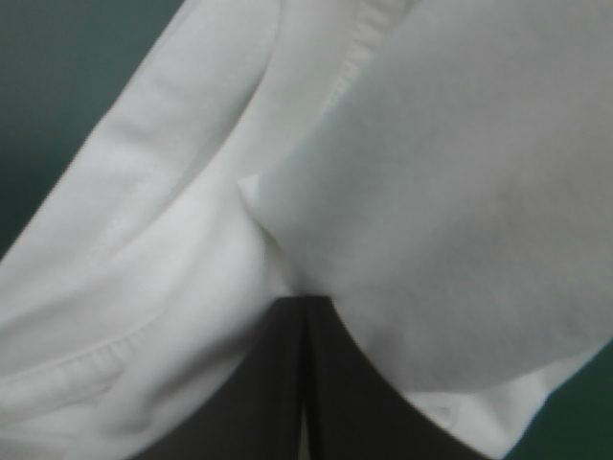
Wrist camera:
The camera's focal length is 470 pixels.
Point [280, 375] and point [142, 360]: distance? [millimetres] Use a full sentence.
A straight line from point [280, 375] to point [142, 360] would be 47 millimetres long.
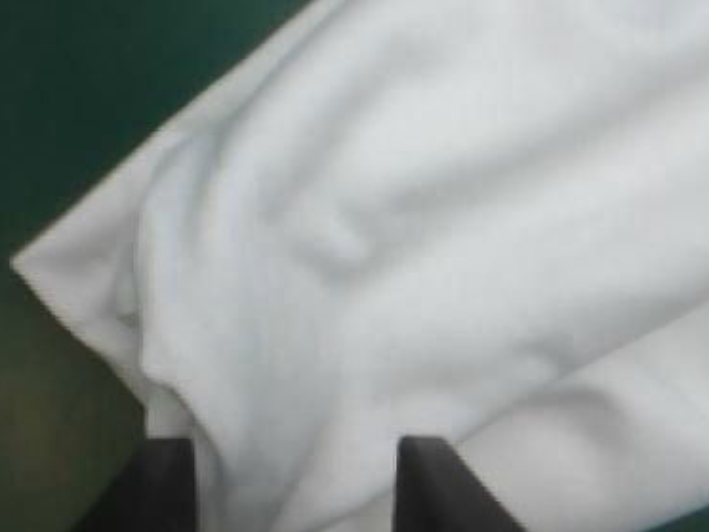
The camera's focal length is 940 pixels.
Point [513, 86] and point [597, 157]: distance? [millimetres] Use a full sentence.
A straight line from point [513, 86] to point [597, 157] would be 21 millimetres long.
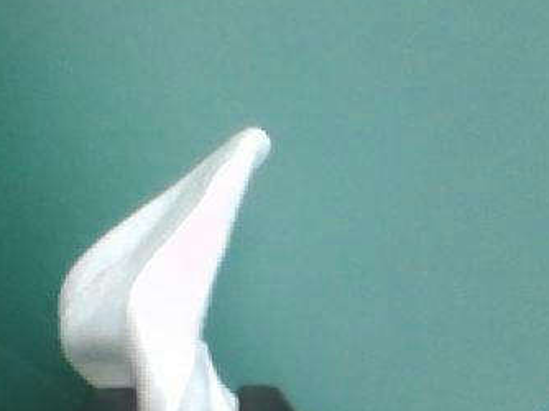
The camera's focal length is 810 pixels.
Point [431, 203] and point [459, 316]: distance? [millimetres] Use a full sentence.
A straight line from point [431, 203] to point [459, 316] would be 33 millimetres long.
